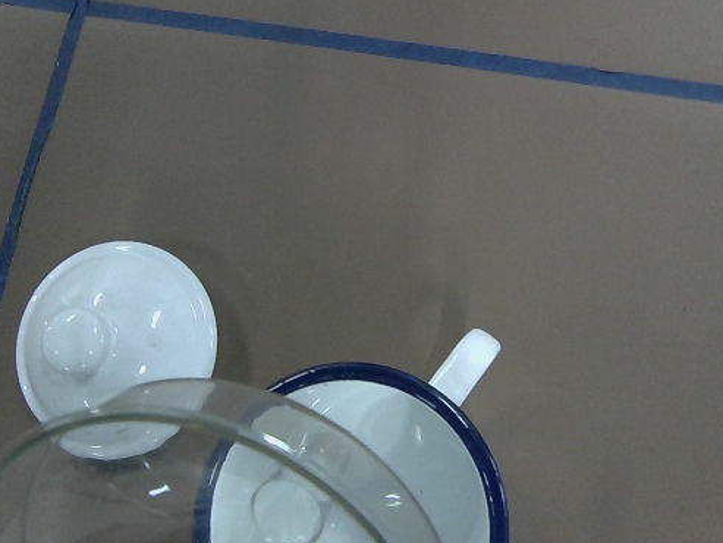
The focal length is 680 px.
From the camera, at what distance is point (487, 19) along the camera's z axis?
35.9 cm

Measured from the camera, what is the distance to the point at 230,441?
219 millimetres

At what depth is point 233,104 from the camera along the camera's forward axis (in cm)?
37.8

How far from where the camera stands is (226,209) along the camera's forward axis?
0.369m

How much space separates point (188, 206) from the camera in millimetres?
374

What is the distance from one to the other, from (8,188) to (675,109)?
36.2 cm

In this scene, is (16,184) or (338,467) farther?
(16,184)

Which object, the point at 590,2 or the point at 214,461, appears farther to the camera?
the point at 590,2

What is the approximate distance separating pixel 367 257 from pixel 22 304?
19.1cm

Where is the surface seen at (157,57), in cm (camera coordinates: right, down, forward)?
(-11.4, -12.0, 39.1)

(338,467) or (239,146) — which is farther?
(239,146)

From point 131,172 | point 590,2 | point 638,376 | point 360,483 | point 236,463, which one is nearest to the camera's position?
point 360,483

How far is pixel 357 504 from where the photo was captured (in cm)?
19.6

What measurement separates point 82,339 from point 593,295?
9.51 inches

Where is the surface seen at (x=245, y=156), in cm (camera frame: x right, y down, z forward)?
(-6.2, -6.2, 37.2)

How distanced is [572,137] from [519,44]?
0.058 meters

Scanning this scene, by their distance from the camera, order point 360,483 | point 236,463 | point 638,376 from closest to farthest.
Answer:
point 360,483
point 236,463
point 638,376

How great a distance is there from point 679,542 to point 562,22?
260mm

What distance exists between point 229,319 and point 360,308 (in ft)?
0.227

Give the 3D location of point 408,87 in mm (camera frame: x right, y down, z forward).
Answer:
(25, -98, 361)

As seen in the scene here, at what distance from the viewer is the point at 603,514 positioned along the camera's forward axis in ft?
1.014

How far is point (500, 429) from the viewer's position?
32.4 centimetres

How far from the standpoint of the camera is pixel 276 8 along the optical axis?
1.255 ft
